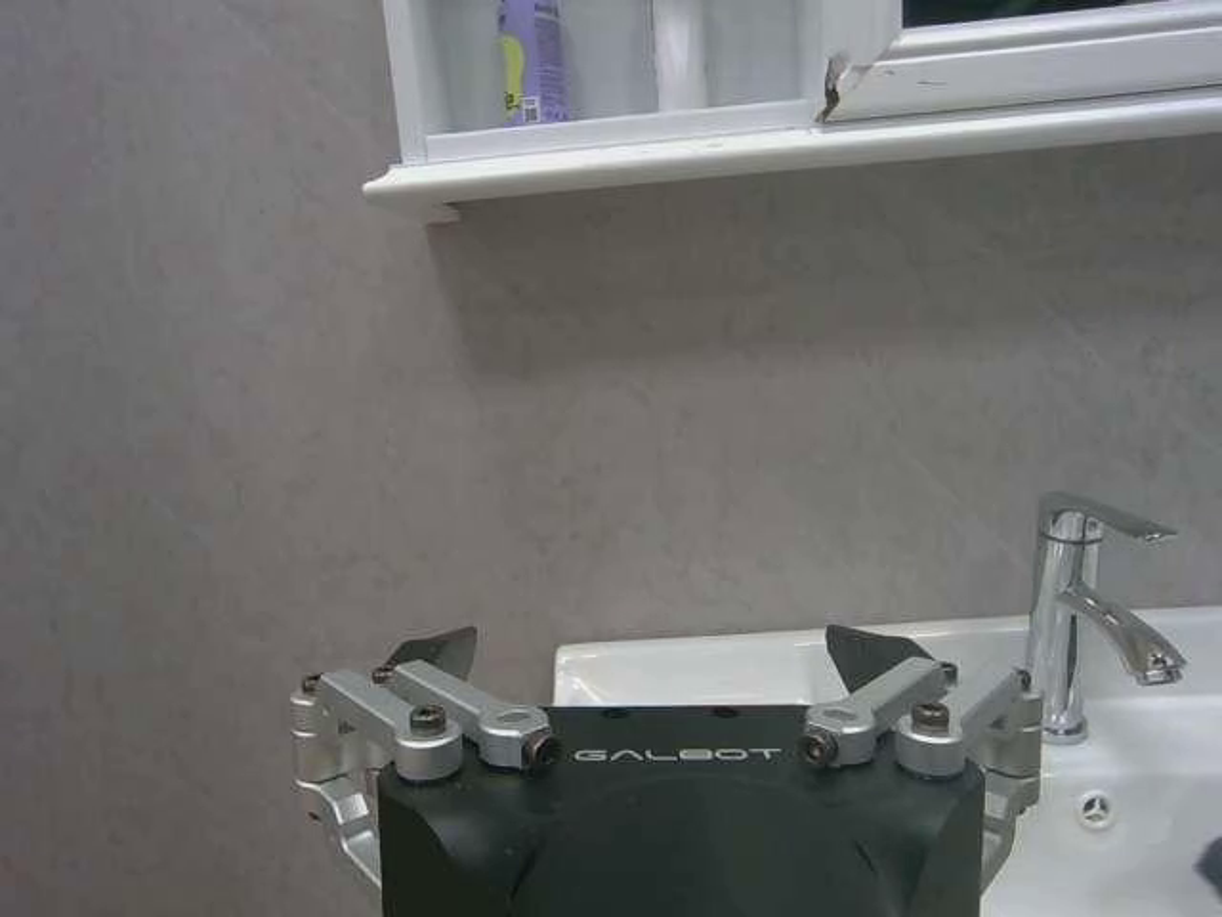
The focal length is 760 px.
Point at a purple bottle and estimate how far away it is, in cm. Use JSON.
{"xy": [537, 90], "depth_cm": 52.5}
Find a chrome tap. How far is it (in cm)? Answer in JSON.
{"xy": [1072, 520], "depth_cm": 53.5}
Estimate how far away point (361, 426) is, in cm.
65.0
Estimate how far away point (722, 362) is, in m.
0.618
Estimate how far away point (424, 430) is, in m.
0.647
